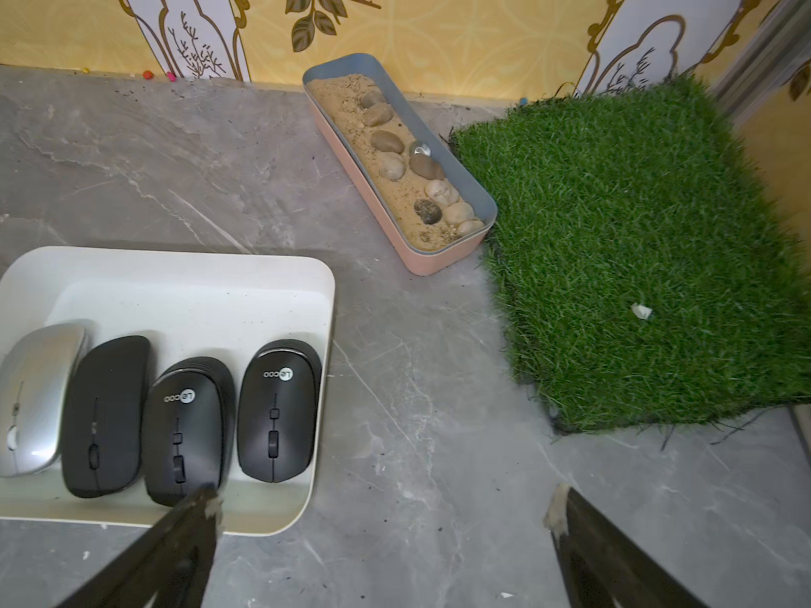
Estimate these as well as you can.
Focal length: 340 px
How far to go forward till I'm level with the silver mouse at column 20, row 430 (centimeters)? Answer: 12.6
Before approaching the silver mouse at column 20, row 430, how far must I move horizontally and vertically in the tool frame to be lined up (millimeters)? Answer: 270 to the left / 105 down
